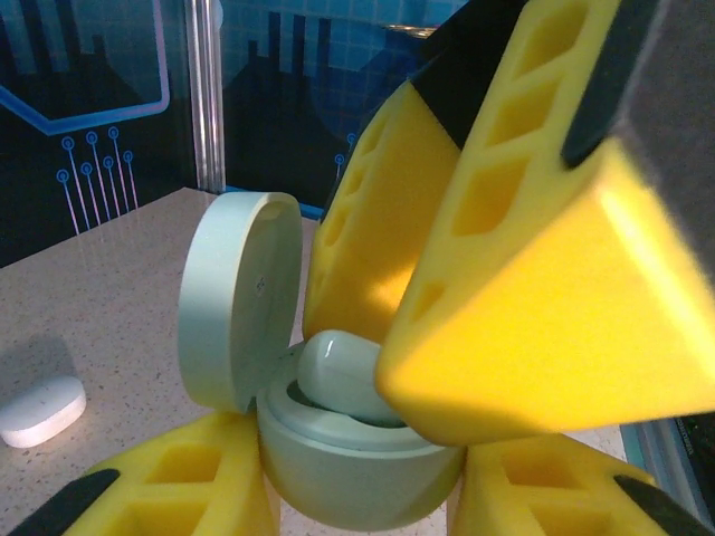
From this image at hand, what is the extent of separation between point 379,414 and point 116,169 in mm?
703

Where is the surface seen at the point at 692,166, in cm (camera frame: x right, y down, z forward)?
(2.9, -0.9, 3.8)

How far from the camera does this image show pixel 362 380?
0.233ft

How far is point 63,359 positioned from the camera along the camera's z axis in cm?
40.8

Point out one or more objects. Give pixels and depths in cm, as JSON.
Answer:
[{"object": "mint case", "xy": [335, 459], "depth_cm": 6.2}]

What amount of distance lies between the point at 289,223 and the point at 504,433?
0.060 meters

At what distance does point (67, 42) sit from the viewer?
0.530 metres

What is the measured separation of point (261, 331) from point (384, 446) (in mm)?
33

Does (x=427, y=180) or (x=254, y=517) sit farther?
(x=427, y=180)

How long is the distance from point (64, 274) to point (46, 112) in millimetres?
201

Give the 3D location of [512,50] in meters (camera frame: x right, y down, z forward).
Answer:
(0.022, -0.031, 0.061)

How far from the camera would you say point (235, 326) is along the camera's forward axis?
0.065m

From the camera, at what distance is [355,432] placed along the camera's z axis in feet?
0.211

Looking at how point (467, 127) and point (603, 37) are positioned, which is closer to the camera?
point (603, 37)

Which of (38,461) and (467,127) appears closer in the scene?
(467,127)

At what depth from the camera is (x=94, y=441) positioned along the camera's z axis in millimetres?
337

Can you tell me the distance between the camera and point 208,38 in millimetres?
706

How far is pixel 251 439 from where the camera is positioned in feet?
0.227
